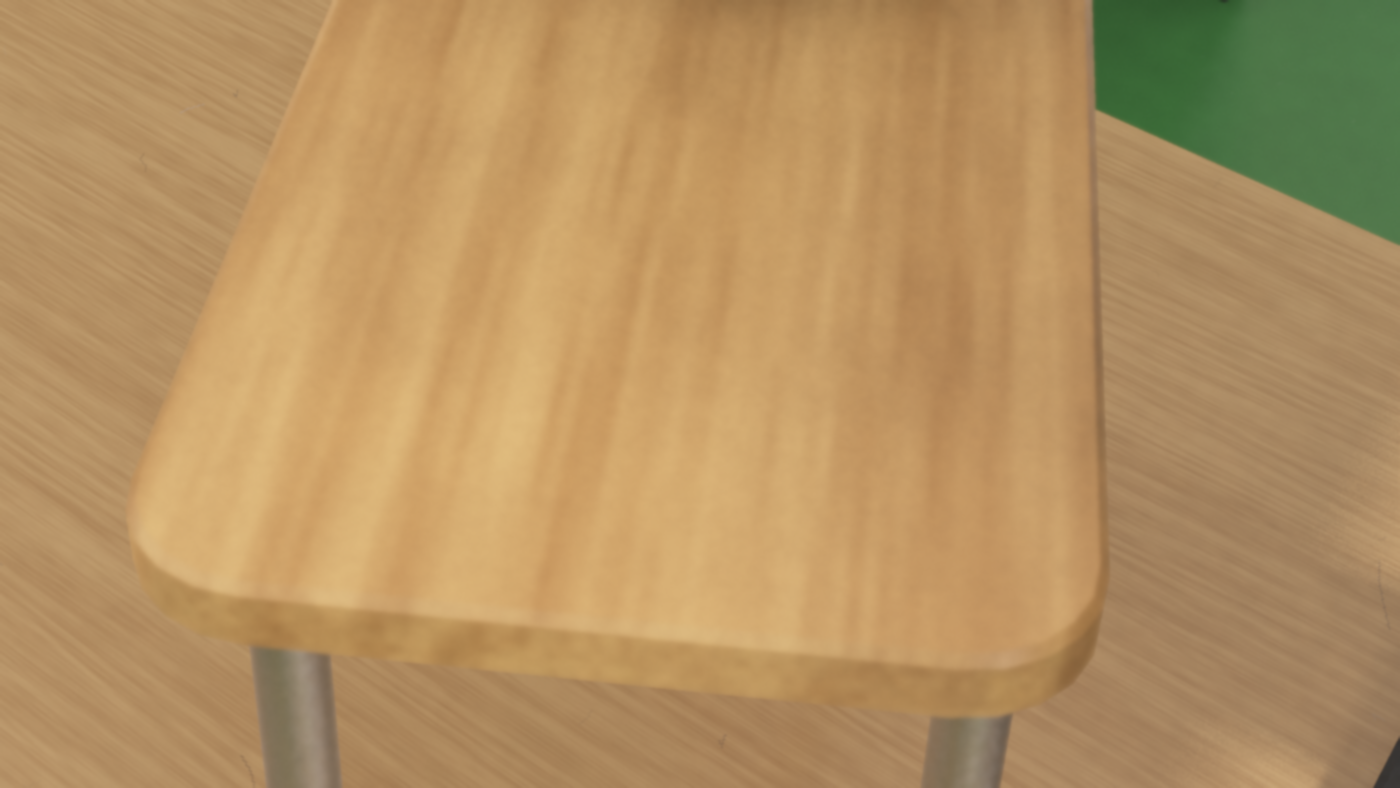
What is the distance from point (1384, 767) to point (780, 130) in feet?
0.860

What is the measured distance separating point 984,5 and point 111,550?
29.1cm

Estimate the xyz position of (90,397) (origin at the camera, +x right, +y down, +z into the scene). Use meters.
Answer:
(-0.138, 0.001, 0.557)

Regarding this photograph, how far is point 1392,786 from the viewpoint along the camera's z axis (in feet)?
1.539

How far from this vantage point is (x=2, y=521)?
52.6 centimetres

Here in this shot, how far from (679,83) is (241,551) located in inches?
3.34

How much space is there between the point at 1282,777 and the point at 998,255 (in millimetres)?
263

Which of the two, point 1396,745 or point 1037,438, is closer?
point 1037,438

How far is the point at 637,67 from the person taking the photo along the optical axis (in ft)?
0.903

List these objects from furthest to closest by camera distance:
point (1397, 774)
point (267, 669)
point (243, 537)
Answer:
point (1397, 774)
point (267, 669)
point (243, 537)

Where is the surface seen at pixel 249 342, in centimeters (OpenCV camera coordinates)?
(-4.3, -0.5, 23.6)

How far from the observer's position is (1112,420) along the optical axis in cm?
56.4

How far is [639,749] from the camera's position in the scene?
48.3 centimetres

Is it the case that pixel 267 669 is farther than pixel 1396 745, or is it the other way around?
pixel 1396 745

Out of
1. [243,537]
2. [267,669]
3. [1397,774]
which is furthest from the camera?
[1397,774]

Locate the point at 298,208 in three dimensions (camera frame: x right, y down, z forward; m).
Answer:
(-0.041, -0.019, 0.253)

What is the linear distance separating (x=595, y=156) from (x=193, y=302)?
1.119 feet

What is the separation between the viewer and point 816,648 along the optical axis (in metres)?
0.209

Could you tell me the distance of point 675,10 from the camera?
0.285 meters

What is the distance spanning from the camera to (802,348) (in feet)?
0.782

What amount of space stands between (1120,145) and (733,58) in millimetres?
388

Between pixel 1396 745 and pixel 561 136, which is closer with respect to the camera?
pixel 561 136

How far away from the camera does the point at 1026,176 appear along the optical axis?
0.262m
